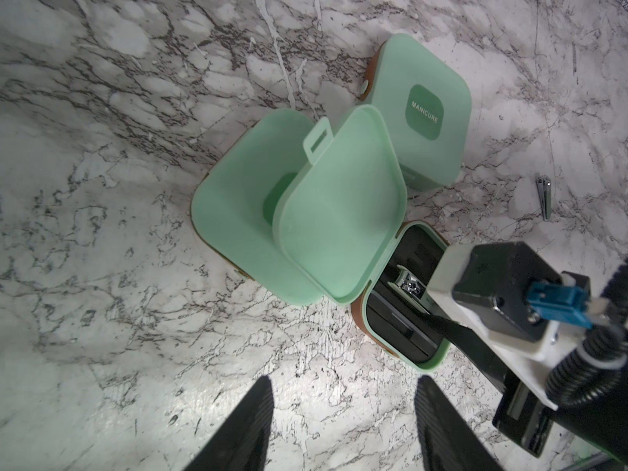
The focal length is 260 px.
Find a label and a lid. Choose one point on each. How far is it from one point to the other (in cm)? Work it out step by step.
Label: pixel (424, 112), depth: about 22.9 cm
Lid: pixel (343, 203), depth: about 17.0 cm
Gap across the image: about 10.9 cm
Depth gap = 22.9 - 17.0 = 5.9 cm
Total distance = sqrt(gap across the image^2 + depth gap^2) = sqrt(10.9^2 + 5.9^2) = 12.4 cm
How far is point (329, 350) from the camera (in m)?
0.217
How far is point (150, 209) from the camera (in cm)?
16.7
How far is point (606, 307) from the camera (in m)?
0.086
